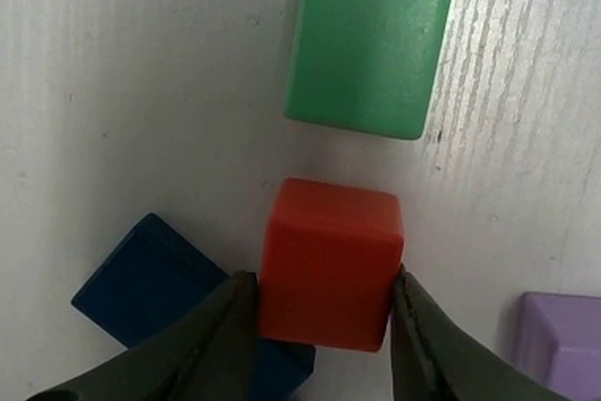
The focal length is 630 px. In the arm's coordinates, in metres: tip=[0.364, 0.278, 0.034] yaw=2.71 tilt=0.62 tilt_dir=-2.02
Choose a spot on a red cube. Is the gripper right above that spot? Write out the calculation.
Red cube: at (333, 244)
Where the gripper would land: (324, 287)
Offset right in the picture ≈ 0.002 m
Offset up in the picture ≈ 0.014 m
Picture right, in the arm's axes = (cos(yaw), sin(yaw)) = (cos(2.71), sin(2.71)) = (-0.908, 0.418)
Picture up, in the arm's axes = (-sin(yaw), cos(yaw)) = (-0.418, -0.908)
Move = offset right × picture right + offset up × picture up = 0.002 × (-0.908, 0.418) + 0.014 × (-0.418, -0.908) = (-0.008, -0.012) m
New position = tip + move = (0.364, 0.278) + (-0.008, -0.012) = (0.356, 0.266) m
Length of the move = √((-0.008)² + (-0.012)²) = 0.014 m
Lined up (within 0.02 m)? 0.014 < 0.02, so yes
